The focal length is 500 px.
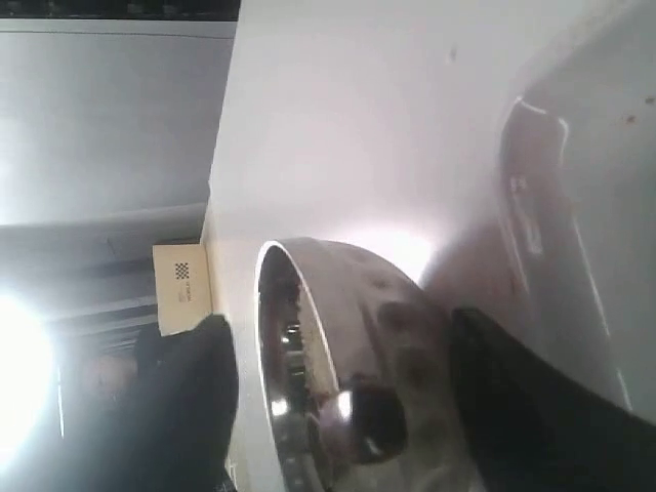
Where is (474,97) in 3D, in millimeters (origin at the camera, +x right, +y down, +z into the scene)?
(54, -46, 185)

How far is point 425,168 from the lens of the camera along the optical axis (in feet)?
0.732

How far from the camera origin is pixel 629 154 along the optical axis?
127 millimetres

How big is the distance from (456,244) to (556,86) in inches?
3.04

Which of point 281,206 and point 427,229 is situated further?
point 281,206

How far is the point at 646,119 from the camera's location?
0.121m

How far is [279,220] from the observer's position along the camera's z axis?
1.643 feet

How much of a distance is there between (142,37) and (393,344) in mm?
1165

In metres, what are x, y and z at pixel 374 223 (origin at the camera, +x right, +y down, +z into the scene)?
(0.027, 0.000, 0.282)

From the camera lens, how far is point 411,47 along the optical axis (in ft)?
0.734

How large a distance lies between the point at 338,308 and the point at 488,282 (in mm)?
60

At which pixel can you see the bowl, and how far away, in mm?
(359, 297), 174 mm

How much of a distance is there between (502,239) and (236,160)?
566 millimetres

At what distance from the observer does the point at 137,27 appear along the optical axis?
1117 mm

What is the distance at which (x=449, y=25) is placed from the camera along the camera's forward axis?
19.5 cm

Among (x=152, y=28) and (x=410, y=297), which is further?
(x=152, y=28)

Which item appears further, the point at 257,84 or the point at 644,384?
the point at 257,84

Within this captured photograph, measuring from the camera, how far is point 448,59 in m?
0.198
